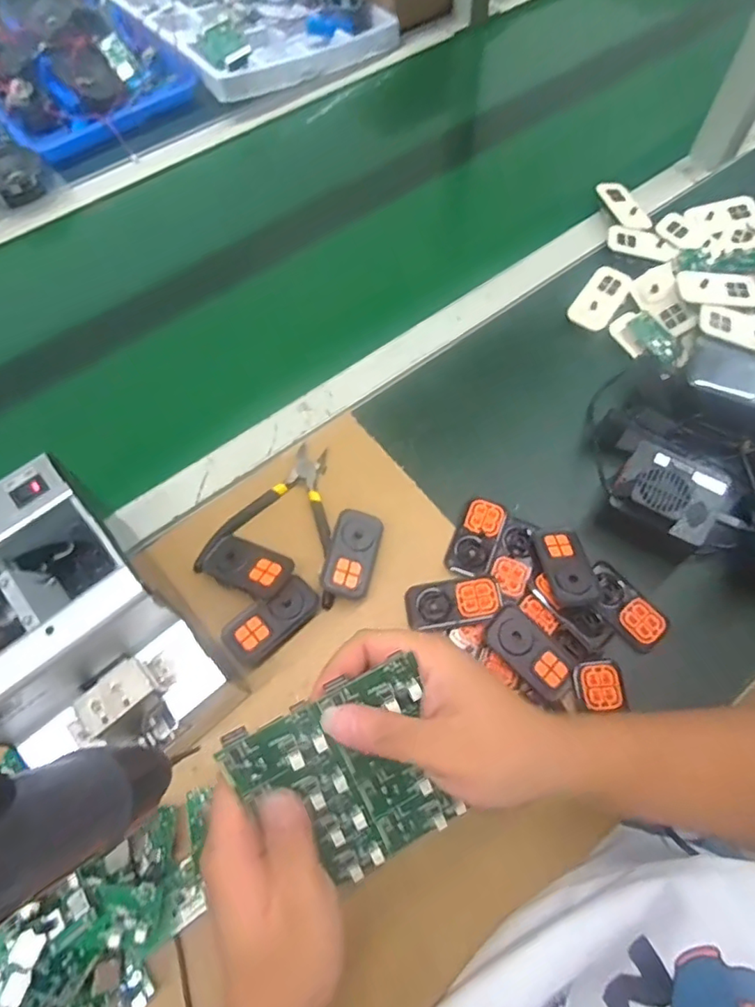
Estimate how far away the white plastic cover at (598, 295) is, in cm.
57.2
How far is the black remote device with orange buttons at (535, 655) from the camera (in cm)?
42.6
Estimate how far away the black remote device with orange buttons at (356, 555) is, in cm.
45.8
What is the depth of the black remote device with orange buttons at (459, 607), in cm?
44.5
